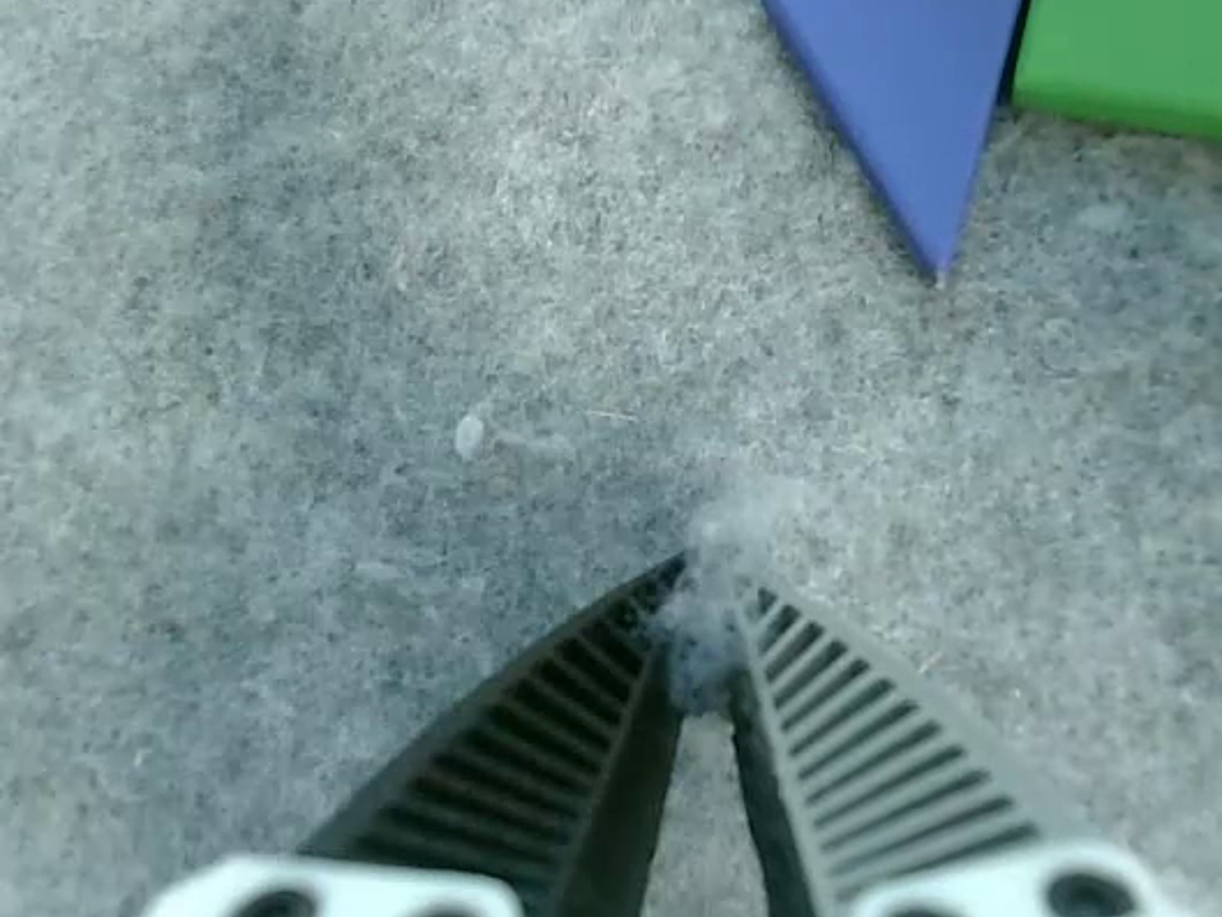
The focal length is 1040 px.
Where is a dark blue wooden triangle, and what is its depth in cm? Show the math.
Location: (925, 28)
Endpoints: (770, 16), (1008, 74)
Span in pixels = sqrt((1008 - 770)**2 + (74 - 16)**2) = 245 px
Real span ~ 3.2 cm
Depth = focal length * real span / span in pixels = 1040 * 3.2 / 245 = 13.6 cm
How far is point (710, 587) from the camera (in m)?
0.130
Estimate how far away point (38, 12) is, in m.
0.171
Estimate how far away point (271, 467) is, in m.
0.153
